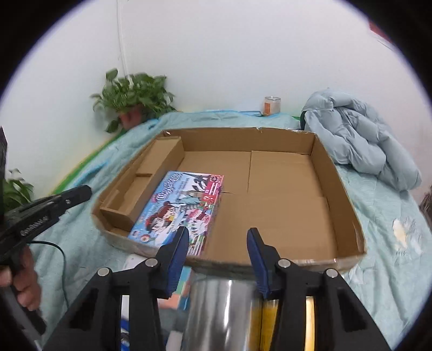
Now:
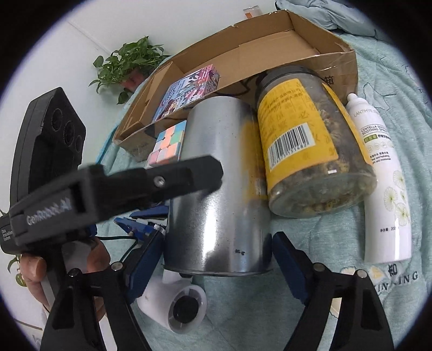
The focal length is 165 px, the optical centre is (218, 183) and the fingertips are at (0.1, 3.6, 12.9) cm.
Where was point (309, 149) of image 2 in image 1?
out of view
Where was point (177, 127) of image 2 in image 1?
[182, 276]
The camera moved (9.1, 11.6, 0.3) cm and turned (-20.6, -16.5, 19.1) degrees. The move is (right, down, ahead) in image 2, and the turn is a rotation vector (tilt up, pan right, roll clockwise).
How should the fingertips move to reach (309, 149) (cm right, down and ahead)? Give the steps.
In image 1: out of view, so can't triangulate
Depth by eye ≈ 8.1 cm
Right of the camera ≈ 5.1 cm
Down from the camera ≈ -1.9 cm
Offset = (right, down, depth) − fingertips = (5.1, -1.9, 8.1) − (0.1, 3.6, 12.9) = (5.0, -5.5, -4.8) cm
Between the fingers? no
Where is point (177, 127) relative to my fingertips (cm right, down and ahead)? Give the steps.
In image 1: (182, 276)
Lens distortion: too large to triangulate
Depth by eye ≈ 19.8 cm
Right of the camera ≈ -5.2 cm
Down from the camera ≈ -7.1 cm
Offset = (right, down, depth) − fingertips = (-5.2, -7.1, 19.8) − (0.1, 3.6, 12.9) = (-5.3, -10.7, 6.9) cm
Between the fingers? no
